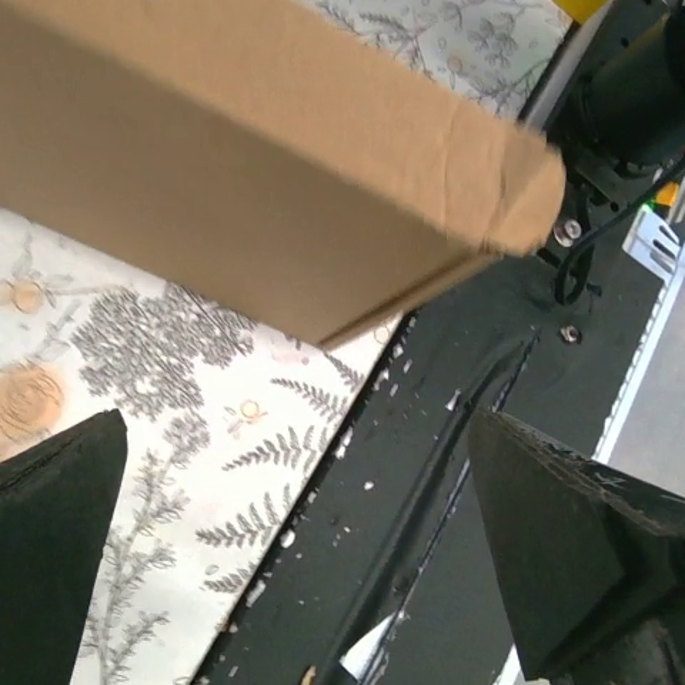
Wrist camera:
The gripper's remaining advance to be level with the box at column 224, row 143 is 5.6 cm.
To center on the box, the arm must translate left.
